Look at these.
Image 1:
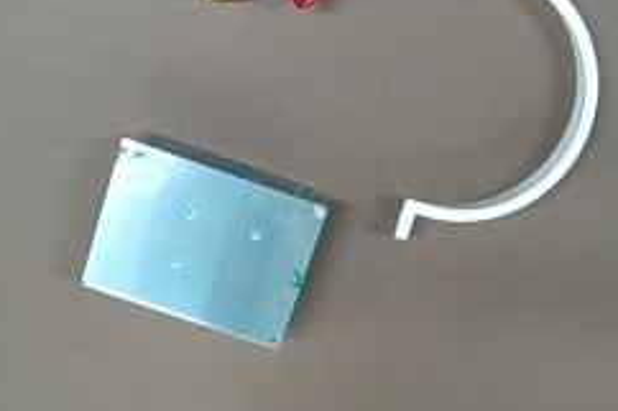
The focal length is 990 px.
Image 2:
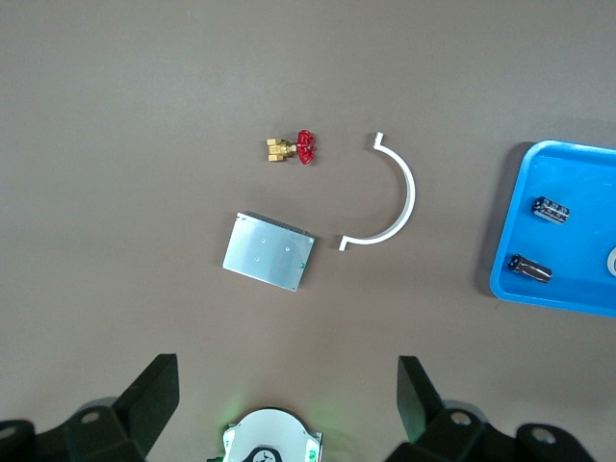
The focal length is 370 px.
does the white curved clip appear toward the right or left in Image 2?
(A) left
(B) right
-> (B) right
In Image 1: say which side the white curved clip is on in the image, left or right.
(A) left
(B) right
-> (B) right
